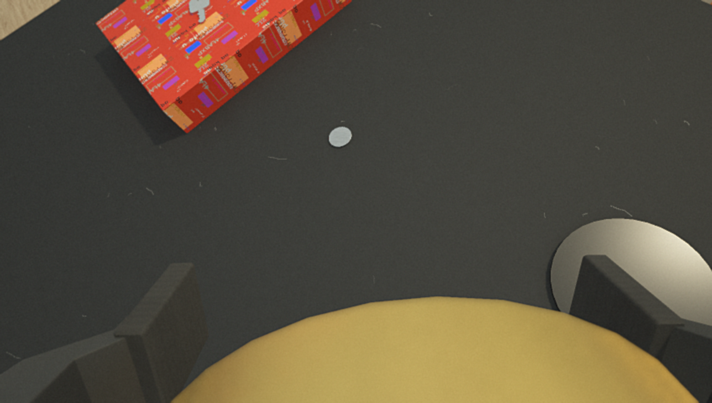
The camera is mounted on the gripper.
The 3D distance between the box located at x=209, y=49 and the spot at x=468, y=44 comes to 10.2 inches.
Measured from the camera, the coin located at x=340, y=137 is 13.8 inches away.
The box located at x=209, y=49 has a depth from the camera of 15.4 inches.
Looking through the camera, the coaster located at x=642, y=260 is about 9.8 inches away.
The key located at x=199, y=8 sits 16.6 inches from the camera.
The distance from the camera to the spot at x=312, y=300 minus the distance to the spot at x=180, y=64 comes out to -3.9 inches.
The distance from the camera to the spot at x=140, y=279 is 13.3 inches.
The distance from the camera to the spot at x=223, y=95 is 15.8 inches.
